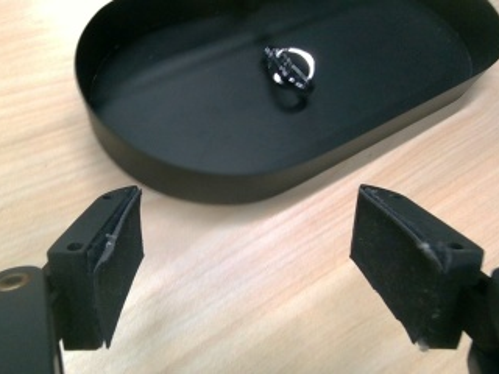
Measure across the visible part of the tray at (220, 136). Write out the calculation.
Physical span: about 23.2 cm
Opposite edges: (84, 101), (452, 101)
Span in the image = 452 - 84 = 368 px
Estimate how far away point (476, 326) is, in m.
0.066
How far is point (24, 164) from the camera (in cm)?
17.1
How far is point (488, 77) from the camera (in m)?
0.251
